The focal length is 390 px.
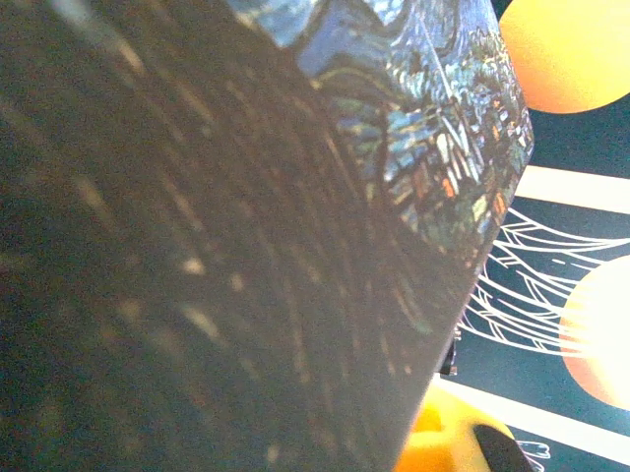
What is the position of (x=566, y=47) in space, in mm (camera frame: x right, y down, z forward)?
(309, -233, 470)

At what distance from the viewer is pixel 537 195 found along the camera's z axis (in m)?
0.52

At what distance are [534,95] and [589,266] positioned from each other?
0.24 metres

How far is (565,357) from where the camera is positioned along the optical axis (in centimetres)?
55.1

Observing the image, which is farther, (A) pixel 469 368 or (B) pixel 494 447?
(A) pixel 469 368

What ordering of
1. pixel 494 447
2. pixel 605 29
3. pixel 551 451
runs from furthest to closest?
pixel 551 451 > pixel 605 29 > pixel 494 447

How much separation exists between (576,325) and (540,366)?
7.9 centimetres

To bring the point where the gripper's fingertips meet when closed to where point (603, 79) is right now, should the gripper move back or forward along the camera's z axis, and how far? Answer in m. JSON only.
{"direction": "forward", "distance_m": 0.370}

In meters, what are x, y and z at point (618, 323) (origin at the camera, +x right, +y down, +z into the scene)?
(0.410, 0.114, 0.518)

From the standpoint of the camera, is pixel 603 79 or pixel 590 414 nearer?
pixel 603 79

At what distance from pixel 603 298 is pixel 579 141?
213mm

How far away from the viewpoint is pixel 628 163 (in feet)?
1.55

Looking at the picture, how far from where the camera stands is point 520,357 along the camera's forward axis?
1.880 ft

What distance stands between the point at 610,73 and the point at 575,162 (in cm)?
10.7

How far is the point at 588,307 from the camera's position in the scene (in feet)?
1.73

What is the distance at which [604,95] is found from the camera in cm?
46.7

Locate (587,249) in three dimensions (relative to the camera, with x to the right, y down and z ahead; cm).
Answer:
(36.3, 1.4, 51.1)

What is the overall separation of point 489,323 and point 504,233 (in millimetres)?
137

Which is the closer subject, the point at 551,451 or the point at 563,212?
the point at 563,212

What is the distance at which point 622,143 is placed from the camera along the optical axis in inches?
18.57

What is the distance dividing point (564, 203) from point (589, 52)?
182 millimetres

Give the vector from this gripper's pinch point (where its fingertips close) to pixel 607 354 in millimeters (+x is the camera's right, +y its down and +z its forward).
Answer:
(405, 126, 437)

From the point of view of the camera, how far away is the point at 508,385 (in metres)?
0.59

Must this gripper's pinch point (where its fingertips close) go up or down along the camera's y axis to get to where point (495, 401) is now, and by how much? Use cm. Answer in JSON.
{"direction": "down", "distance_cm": 22.0}

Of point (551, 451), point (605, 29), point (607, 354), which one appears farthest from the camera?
point (551, 451)

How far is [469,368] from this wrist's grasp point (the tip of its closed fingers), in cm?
58.9

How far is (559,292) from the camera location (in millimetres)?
535
